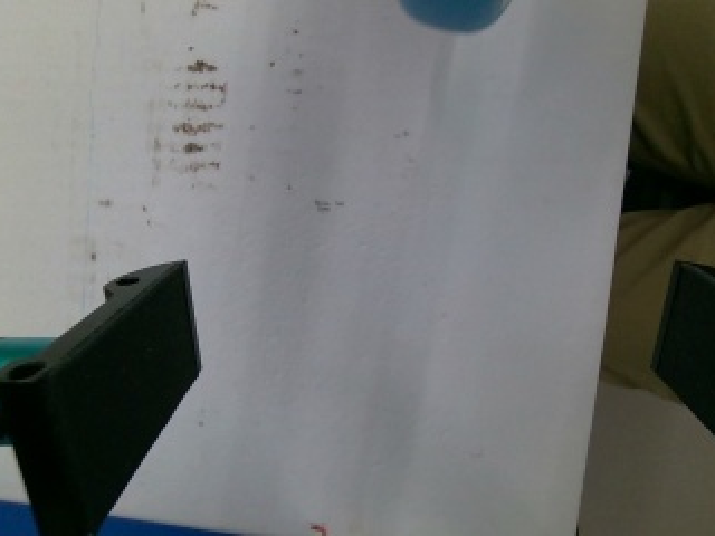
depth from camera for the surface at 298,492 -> approx. 0.283 meters
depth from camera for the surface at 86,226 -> approx. 0.288 meters
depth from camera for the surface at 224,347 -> approx. 0.284 meters
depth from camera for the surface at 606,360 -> approx. 0.392 meters
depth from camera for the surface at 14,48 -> approx. 0.286 meters
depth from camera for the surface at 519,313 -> approx. 0.265 meters
